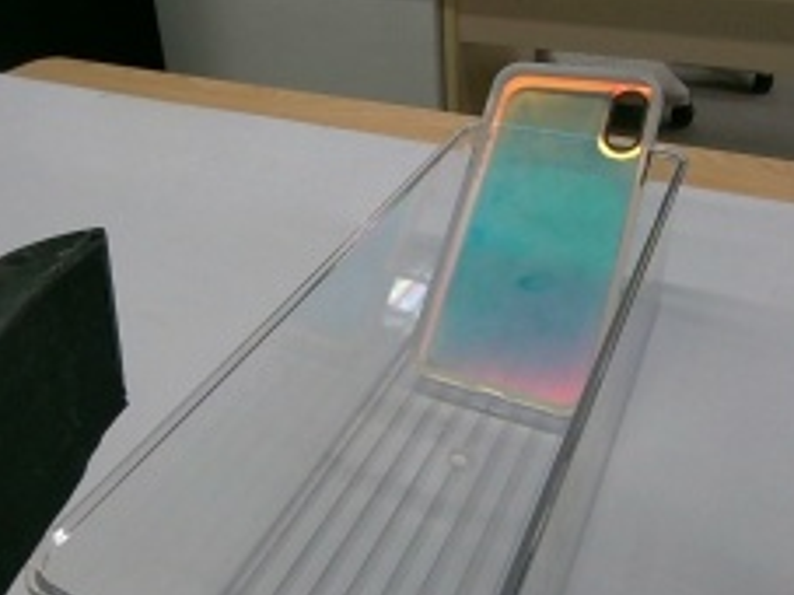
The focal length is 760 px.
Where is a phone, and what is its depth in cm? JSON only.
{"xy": [529, 278], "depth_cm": 30.7}
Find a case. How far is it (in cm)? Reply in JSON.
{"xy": [334, 498], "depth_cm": 25.9}
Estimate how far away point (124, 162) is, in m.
0.50
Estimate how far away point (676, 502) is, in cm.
25.0
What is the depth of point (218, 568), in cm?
23.1
